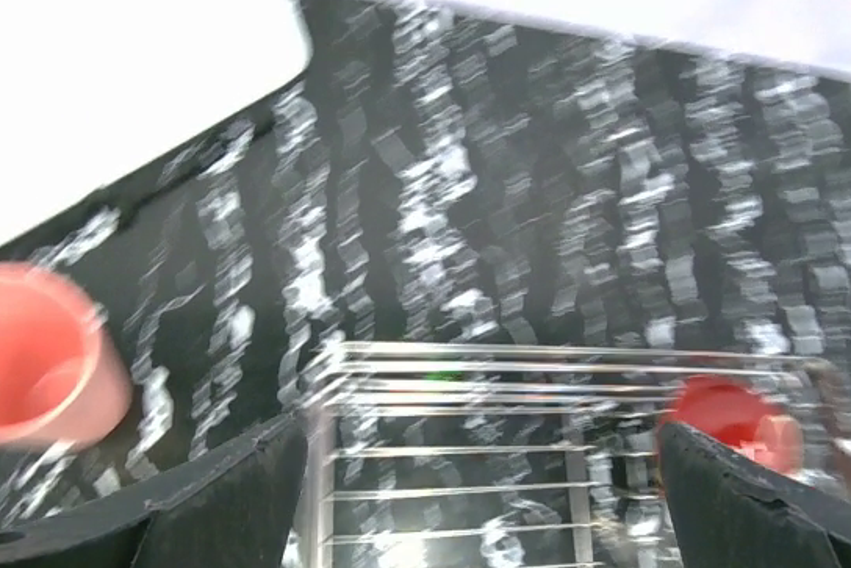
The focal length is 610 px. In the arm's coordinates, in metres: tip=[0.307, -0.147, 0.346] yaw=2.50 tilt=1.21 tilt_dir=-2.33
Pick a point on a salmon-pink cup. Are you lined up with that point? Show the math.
Salmon-pink cup: pixel (36, 357)
Going straight down, the gripper lands at: (344, 517)
Error right in the picture: about -0.209 m
Error up in the picture: about 0.092 m
Picture right, in the arm's axes = (cos(yaw), sin(yaw)) = (cos(2.50), sin(2.50)) = (-0.801, 0.598)
Picture up, in the arm's axes = (-sin(yaw), cos(yaw)) = (-0.598, -0.801)
Move = error right * picture right + error up * picture up = -0.209 * (-0.801, 0.598) + 0.092 * (-0.598, -0.801) = (0.112, -0.199) m
New position = tip + move = (0.307, -0.147) + (0.112, -0.199) = (0.419, -0.346) m
Distance to move = sqrt(0.112^2 + (-0.199)^2) = 0.228 m
Lined up (within 0.02 m)? 0.228 >= 0.02, so no
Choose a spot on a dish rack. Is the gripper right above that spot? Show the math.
Dish rack: pixel (459, 506)
Going straight down, the gripper lands at: (344, 517)
Error right in the picture: about 0.086 m
Error up in the picture: about 0.012 m
Picture right, in the arm's axes = (cos(yaw), sin(yaw)) = (cos(2.50), sin(2.50)) = (-0.801, 0.598)
Picture up, in the arm's axes = (-sin(yaw), cos(yaw)) = (-0.598, -0.801)
Move = error right * picture right + error up * picture up = 0.086 * (-0.801, 0.598) + 0.012 * (-0.598, -0.801) = (-0.076, 0.042) m
New position = tip + move = (0.307, -0.147) + (-0.076, 0.042) = (0.231, -0.105) m
Distance to move = sqrt((-0.076)^2 + 0.042^2) = 0.087 m
Lined up (within 0.02 m)? 0.087 >= 0.02, so no
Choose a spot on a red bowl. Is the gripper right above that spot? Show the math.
Red bowl: pixel (732, 420)
Going straight down, the gripper lands at: (344, 517)
Error right in the picture: about 0.256 m
Error up in the picture: about 0.070 m
Picture right, in the arm's axes = (cos(yaw), sin(yaw)) = (cos(2.50), sin(2.50)) = (-0.801, 0.598)
Picture up, in the arm's axes = (-sin(yaw), cos(yaw)) = (-0.598, -0.801)
Move = error right * picture right + error up * picture up = 0.256 * (-0.801, 0.598) + 0.070 * (-0.598, -0.801) = (-0.247, 0.097) m
New position = tip + move = (0.307, -0.147) + (-0.247, 0.097) = (0.060, -0.050) m
Distance to move = sqrt((-0.247)^2 + 0.097^2) = 0.265 m
Lined up (within 0.02 m)? 0.265 >= 0.02, so no
